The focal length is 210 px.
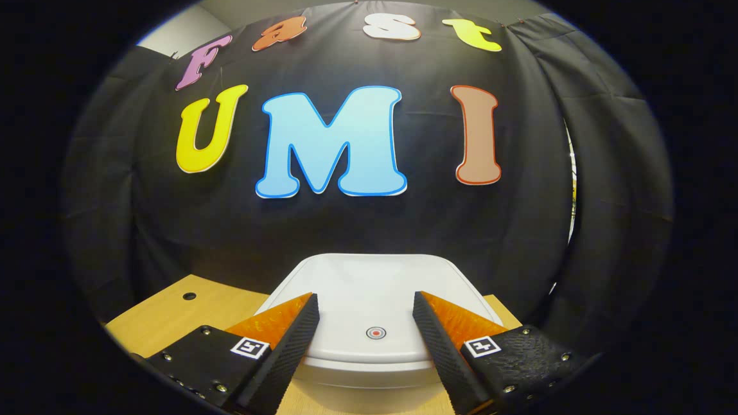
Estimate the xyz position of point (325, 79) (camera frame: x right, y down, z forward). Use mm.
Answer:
(-113, -378, 427)

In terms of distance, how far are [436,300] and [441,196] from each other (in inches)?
14.78

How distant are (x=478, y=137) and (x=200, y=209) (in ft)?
2.741

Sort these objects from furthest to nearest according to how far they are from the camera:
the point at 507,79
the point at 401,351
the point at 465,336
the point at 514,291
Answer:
the point at 514,291 → the point at 507,79 → the point at 401,351 → the point at 465,336

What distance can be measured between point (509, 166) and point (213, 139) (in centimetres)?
85.0

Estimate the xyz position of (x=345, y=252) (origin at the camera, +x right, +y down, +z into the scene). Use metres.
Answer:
(-0.058, 0.125, 0.484)

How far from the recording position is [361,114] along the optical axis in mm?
426

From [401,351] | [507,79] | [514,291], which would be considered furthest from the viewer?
[514,291]

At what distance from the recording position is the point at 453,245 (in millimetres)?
498

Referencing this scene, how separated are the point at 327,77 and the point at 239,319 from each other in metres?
0.782

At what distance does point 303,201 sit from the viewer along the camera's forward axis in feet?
1.515

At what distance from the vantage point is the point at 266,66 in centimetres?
42.2

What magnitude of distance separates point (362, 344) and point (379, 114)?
472 mm

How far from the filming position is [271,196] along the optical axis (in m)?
0.458

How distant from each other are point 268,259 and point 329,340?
1.518 ft

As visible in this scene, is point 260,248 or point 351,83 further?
point 260,248

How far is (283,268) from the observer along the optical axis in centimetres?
50.1

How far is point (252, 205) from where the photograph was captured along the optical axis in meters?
0.468

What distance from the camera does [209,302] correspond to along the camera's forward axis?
16.97 inches

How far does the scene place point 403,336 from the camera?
0.387ft

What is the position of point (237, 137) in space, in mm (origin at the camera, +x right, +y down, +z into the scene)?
(-361, -218, 444)

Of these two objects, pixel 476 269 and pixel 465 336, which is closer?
pixel 465 336

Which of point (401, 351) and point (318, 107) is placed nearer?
point (401, 351)
